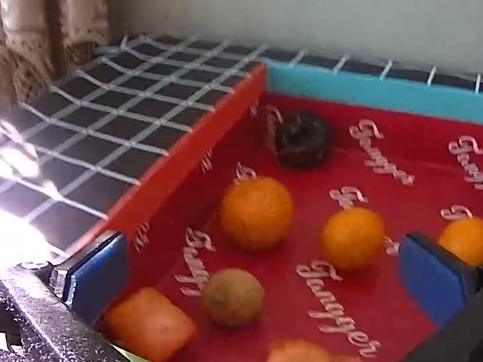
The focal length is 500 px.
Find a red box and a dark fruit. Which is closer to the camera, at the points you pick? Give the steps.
Red box: pixel (193, 149), depth ~ 25.8 cm
Dark fruit: pixel (302, 131), depth ~ 32.3 cm
Comparison: 25.8 < 32.3
Closer to the camera: red box
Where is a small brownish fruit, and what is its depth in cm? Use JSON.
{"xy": [232, 298], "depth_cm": 20.2}
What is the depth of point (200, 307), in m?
0.22
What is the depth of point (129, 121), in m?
0.40
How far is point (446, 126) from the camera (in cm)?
31.1
